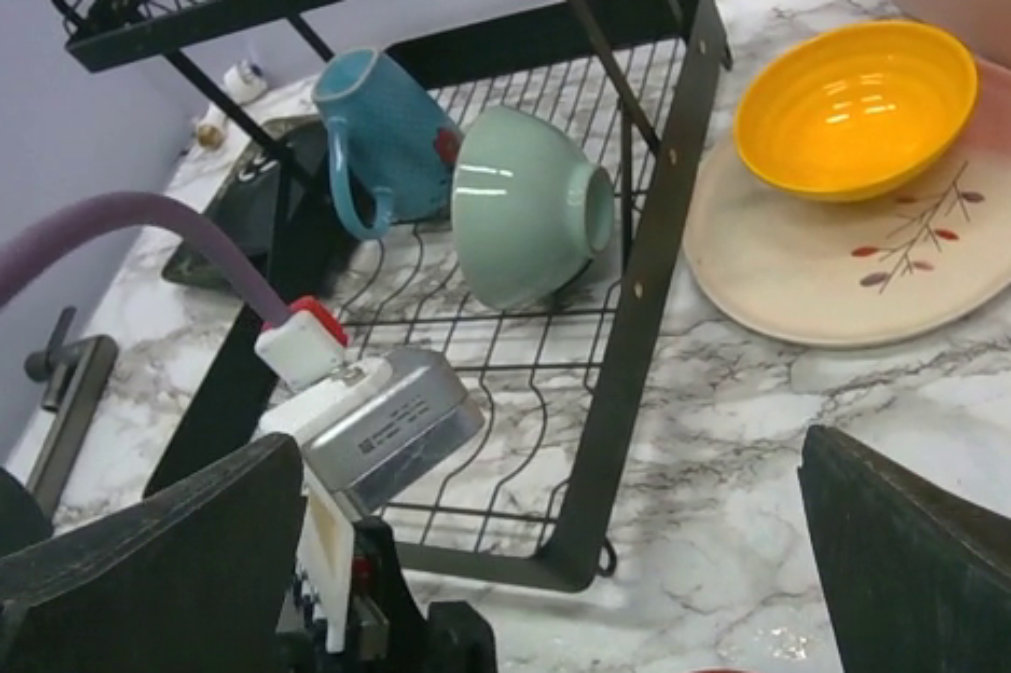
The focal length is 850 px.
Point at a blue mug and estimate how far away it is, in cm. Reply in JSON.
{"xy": [393, 139], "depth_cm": 56.7}
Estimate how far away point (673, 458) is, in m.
0.446
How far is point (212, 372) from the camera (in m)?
0.541
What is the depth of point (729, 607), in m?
0.390
